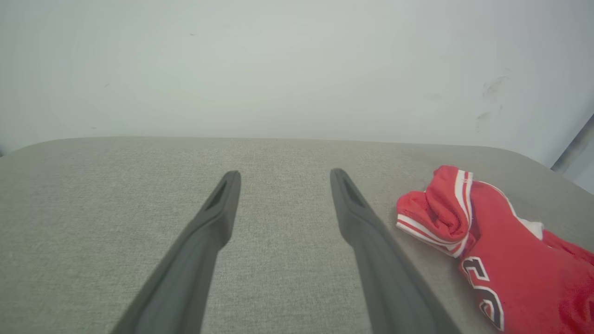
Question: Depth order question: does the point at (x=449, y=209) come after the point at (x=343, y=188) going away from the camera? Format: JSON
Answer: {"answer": true}

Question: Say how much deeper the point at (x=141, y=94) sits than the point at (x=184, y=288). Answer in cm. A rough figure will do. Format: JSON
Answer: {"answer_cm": 47}

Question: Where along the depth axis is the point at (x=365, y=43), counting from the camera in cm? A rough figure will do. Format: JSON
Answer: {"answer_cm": 54}

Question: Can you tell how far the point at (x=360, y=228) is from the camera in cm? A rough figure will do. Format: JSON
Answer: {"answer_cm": 7}

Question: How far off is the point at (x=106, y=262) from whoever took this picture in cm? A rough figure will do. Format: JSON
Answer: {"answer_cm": 20}

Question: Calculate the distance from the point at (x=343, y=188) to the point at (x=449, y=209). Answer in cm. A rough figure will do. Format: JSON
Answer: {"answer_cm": 20}

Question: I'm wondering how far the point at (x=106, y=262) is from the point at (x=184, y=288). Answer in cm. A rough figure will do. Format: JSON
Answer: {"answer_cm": 21}

